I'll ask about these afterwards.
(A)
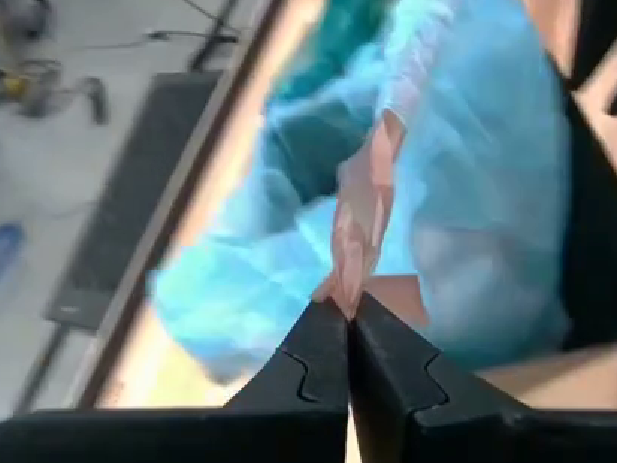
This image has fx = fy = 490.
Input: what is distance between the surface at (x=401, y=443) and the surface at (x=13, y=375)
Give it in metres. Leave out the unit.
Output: 1.96
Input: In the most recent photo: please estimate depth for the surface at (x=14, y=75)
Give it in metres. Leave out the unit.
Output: 2.52
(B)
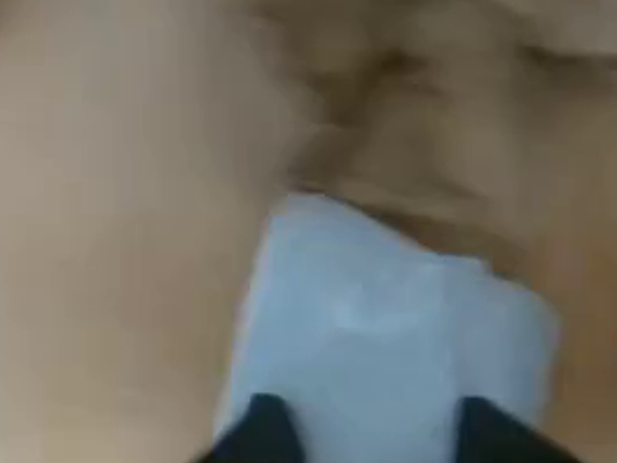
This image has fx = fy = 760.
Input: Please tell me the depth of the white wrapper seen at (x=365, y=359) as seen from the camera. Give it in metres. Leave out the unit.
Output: 0.10
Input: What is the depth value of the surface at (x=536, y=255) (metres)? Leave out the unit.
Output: 0.11
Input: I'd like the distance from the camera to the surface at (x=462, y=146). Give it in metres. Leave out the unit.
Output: 0.10
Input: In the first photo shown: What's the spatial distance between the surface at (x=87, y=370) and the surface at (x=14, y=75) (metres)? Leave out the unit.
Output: 2.54
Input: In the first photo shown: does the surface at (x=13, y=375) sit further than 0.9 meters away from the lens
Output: Yes
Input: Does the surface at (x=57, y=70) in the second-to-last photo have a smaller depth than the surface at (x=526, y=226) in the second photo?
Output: No
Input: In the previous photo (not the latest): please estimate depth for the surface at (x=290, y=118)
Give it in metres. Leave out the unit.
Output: 0.33
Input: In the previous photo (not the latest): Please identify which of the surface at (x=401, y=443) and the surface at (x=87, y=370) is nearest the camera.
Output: surface at (x=401, y=443)
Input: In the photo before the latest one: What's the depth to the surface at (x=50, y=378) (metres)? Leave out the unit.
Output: 1.60
